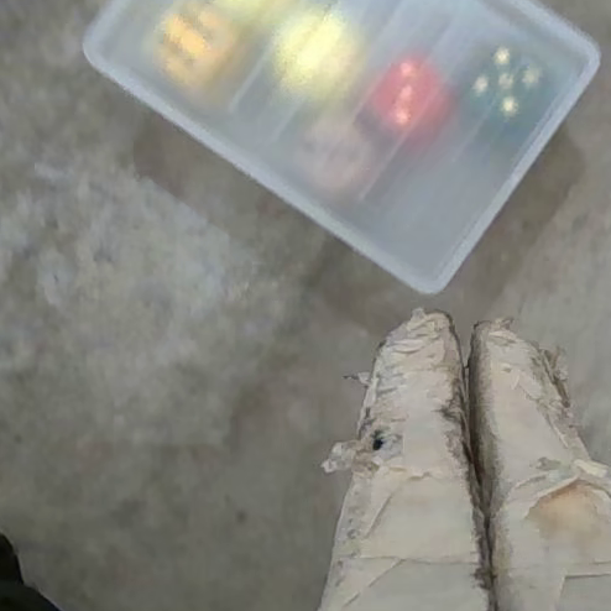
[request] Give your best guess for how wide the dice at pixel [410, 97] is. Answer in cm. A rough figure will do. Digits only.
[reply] 5
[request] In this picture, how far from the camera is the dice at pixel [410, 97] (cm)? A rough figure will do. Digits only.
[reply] 50
